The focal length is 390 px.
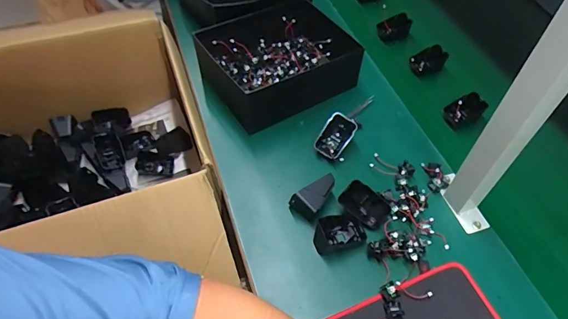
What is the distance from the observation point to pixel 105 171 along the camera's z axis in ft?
2.41

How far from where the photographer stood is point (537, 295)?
0.47 meters

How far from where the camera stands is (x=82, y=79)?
0.71 metres

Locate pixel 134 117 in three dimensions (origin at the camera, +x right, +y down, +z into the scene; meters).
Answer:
(-0.297, -0.085, 0.811)

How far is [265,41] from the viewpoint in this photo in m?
0.73

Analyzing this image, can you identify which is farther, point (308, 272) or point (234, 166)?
point (234, 166)

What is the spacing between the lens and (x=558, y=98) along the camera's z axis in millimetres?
371

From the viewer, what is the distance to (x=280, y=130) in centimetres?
64.7

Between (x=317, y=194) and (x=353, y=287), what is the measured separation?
13.1cm

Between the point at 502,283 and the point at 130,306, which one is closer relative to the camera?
the point at 130,306

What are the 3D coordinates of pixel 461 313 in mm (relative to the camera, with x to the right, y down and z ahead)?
(221, 192, 465)

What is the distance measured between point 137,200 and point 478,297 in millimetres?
451

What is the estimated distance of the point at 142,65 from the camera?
73.3cm

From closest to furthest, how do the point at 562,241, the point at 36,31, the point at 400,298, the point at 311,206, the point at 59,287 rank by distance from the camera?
1. the point at 59,287
2. the point at 400,298
3. the point at 311,206
4. the point at 562,241
5. the point at 36,31

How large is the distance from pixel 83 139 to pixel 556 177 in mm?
818

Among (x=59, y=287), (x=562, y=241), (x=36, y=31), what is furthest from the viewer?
(x=36, y=31)

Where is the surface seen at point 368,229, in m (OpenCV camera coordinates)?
(0.122, 0.100, 0.545)

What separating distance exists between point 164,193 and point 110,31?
0.32 metres

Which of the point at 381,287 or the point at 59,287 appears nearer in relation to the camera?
the point at 59,287

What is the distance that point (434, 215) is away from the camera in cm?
55.1

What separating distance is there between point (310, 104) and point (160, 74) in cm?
29.9

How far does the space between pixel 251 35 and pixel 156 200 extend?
0.36 meters

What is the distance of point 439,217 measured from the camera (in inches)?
21.60
